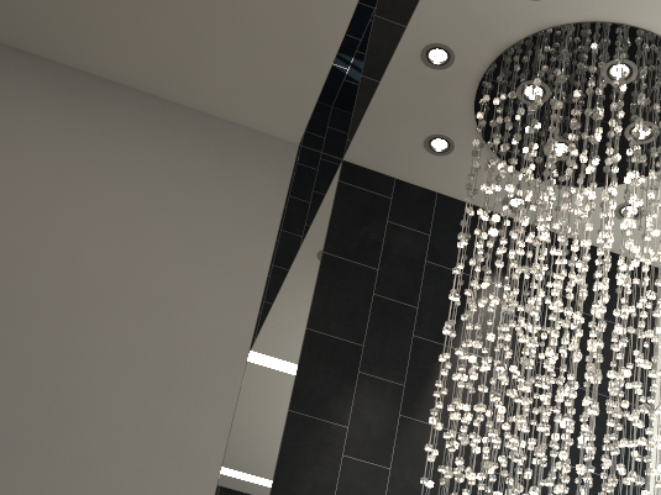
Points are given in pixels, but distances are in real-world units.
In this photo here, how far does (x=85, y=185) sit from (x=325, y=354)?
1731 millimetres

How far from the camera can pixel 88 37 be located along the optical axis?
6682 mm

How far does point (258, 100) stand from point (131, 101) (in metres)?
0.79

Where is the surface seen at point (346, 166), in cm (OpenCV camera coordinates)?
(10, -51, 713)

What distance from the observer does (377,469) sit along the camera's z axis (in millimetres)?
6042

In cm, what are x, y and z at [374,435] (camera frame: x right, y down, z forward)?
(26, 109, 616)

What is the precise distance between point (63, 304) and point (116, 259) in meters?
0.43

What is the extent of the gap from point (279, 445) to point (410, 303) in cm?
133

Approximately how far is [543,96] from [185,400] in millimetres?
2672

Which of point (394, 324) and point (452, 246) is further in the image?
point (452, 246)

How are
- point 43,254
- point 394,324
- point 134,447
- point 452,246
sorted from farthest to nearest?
point 452,246
point 394,324
point 43,254
point 134,447

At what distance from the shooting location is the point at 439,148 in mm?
6925

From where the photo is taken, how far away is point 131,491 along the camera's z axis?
18.3 ft

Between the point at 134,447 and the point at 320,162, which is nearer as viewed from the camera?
the point at 134,447

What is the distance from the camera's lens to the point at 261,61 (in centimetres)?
658

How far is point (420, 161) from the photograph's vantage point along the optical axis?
7019mm

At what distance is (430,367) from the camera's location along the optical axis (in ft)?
21.4

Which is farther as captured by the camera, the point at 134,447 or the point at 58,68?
the point at 58,68

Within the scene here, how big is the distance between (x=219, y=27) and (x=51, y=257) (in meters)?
1.62

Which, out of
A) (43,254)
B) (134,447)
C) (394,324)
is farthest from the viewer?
(394,324)

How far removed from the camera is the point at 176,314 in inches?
244

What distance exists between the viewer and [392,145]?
22.8ft

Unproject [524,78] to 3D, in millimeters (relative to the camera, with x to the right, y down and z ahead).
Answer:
(1088, -921, 6302)
